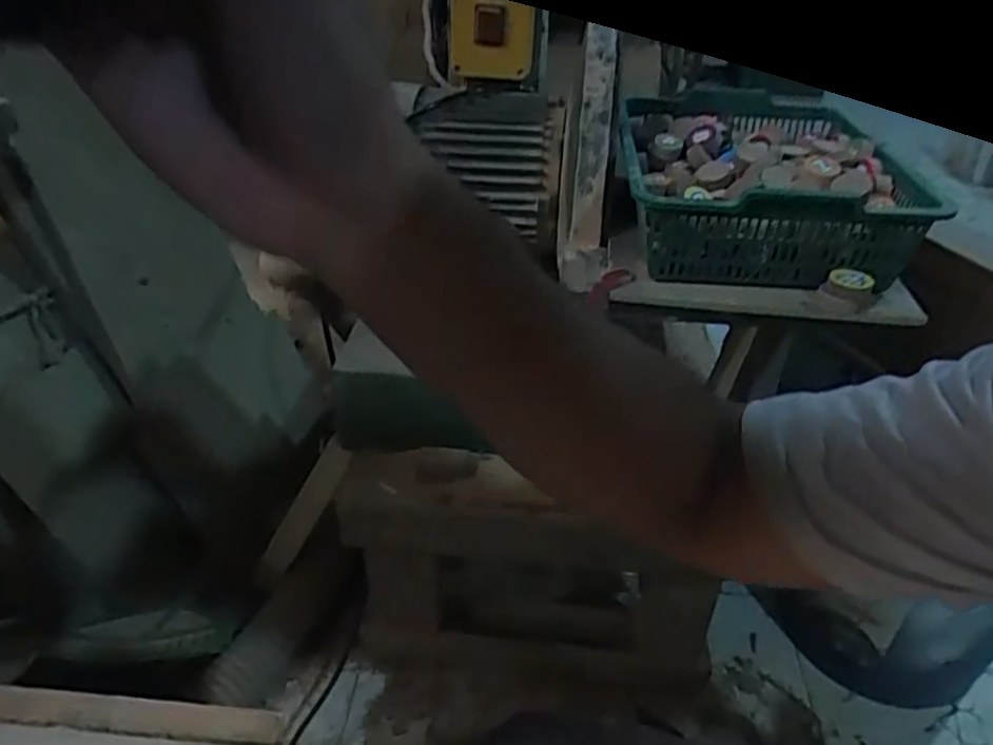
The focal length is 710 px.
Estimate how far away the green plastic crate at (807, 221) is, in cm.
64.4
